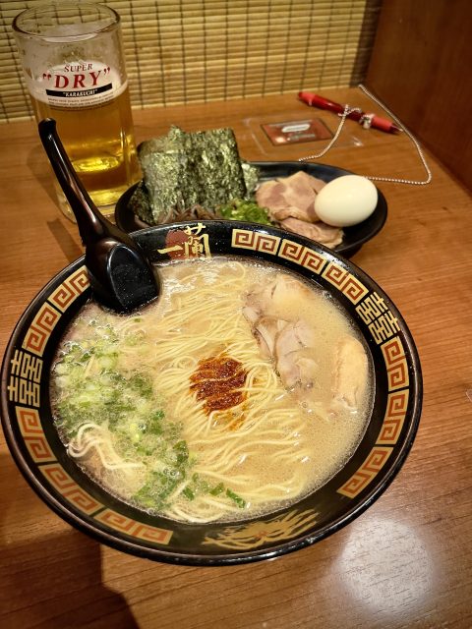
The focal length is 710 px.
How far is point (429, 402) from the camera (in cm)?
41.5
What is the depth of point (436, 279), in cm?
48.5
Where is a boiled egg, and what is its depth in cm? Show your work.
Location: (346, 200)
Edge pixels: (316, 211), (376, 190)
Span in the image = √((376 - 316)² + (211 - 190)²) = 64 px
Physical span ≈ 4.4 cm
Distance = focal length · physical span / span in the image = 710 · 4.4 / 64 = 48.8 cm
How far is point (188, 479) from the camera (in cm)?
35.6
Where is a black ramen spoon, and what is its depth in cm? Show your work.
Location: (101, 238)
Edge pixels: (40, 122), (139, 307)
Span in the image = √((139 - 40)² + (307 - 122)²) = 210 px
Physical span ≈ 12.1 cm
Distance = focal length · physical span / span in the image = 710 · 12.1 / 210 = 40.9 cm
